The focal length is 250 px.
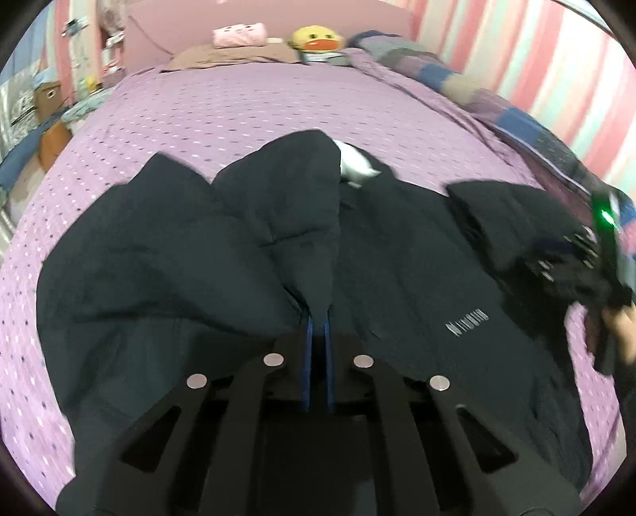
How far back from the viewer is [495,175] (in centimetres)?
54.6

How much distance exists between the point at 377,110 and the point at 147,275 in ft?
2.41

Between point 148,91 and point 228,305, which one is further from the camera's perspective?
point 148,91

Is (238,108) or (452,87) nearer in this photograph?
(238,108)

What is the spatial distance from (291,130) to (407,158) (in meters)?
0.25

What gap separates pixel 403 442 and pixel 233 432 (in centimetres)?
4.4

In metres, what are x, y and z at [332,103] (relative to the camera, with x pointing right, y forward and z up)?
(0.047, 0.607, 0.429)

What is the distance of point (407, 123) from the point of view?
24.45 inches

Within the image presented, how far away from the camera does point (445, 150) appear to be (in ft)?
1.82

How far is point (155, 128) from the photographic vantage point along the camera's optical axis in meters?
0.43

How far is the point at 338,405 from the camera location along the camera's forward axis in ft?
0.22

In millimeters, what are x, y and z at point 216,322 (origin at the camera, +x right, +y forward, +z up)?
(-66, 150, -46)

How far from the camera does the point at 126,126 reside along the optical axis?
1.456 feet

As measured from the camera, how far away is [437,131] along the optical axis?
0.64m

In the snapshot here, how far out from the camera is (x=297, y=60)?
3.293 feet

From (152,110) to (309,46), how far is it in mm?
1076

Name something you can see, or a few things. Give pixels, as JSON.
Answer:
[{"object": "green light", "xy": [606, 216]}, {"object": "black jacket", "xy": [398, 246]}]

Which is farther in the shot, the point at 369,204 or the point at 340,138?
the point at 340,138
